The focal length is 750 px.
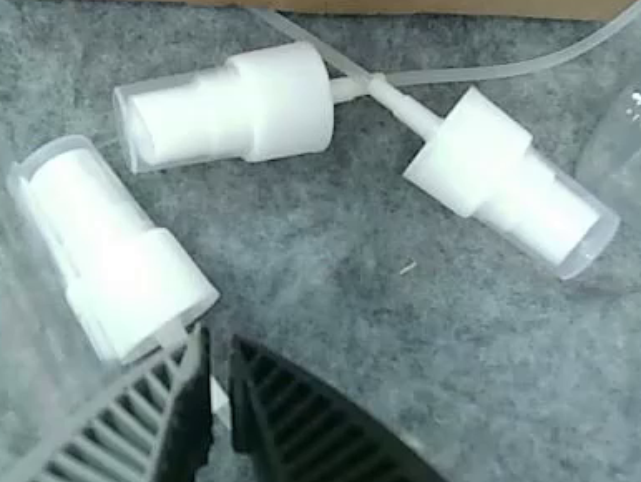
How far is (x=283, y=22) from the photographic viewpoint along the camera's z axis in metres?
0.159

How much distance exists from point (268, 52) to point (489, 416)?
0.083m

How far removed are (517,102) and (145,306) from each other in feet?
0.292

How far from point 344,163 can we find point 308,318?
3.3 centimetres

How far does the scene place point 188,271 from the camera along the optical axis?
0.465 ft

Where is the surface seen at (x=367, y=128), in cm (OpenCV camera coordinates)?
(1.0, -2.3, 15.6)

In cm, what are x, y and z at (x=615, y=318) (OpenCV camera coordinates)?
(6.0, 1.6, 15.6)

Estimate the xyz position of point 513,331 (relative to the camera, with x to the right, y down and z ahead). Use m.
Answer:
(0.039, 0.018, 0.151)

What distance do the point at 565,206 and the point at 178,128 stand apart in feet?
0.253

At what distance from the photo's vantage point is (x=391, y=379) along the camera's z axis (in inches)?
5.73

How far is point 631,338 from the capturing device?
0.155 metres

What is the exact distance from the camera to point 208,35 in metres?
0.156

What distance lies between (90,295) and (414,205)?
0.218 feet

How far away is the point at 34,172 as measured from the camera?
5.66 inches

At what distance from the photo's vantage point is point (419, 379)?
14.6 centimetres

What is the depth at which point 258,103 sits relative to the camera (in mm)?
141

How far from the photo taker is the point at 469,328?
0.493 feet
